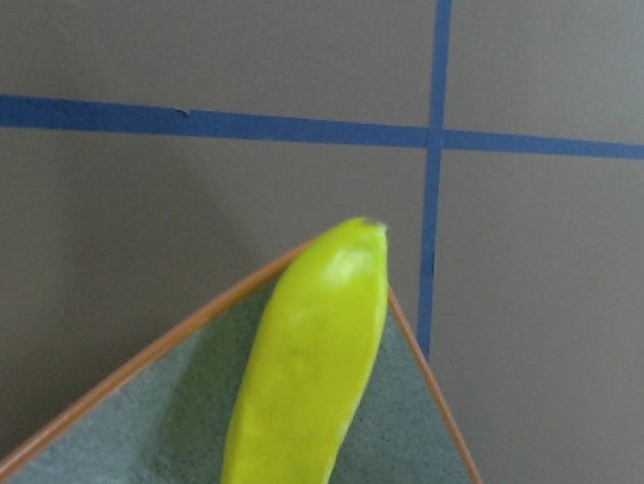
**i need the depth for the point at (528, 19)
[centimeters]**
32.9

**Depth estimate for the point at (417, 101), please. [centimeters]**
29.1

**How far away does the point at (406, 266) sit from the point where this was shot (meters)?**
0.304

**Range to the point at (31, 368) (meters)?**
0.207

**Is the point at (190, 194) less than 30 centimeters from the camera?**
Yes

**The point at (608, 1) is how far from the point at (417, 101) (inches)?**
6.9

